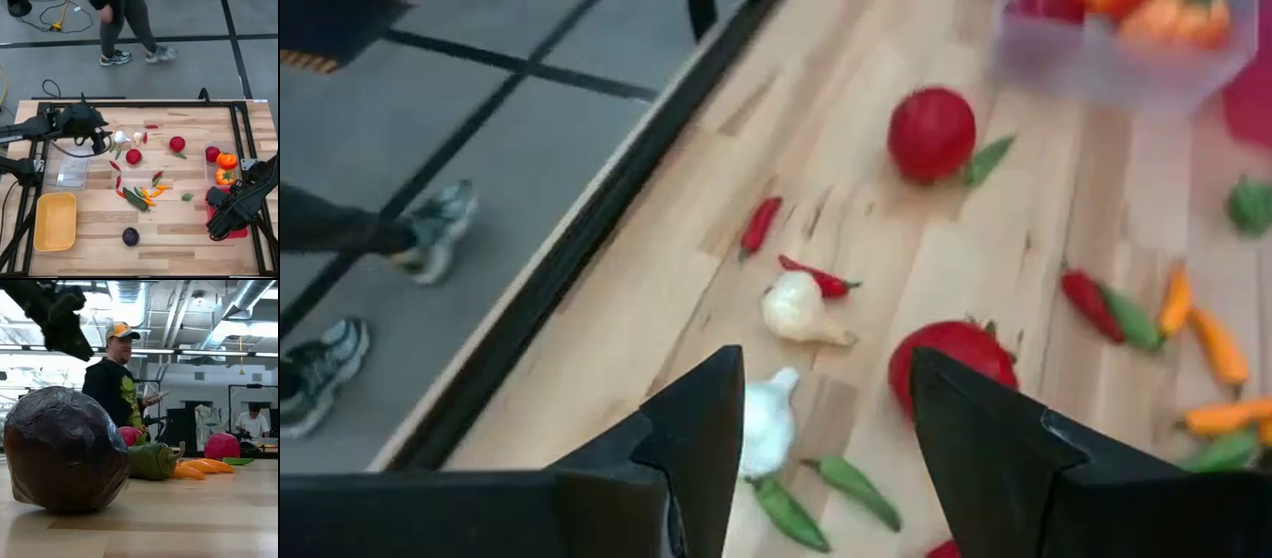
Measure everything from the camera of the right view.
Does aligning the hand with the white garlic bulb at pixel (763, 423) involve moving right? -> No.
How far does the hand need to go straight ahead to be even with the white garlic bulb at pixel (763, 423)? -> 14.1 centimeters.
